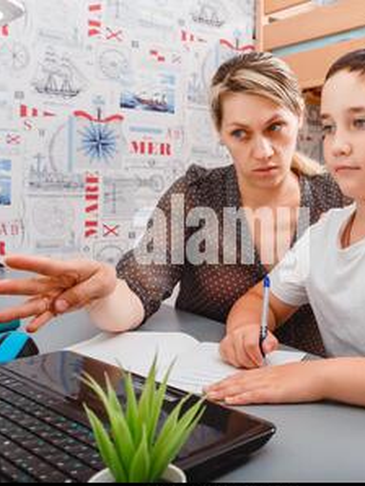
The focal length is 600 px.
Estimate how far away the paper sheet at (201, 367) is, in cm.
77.3
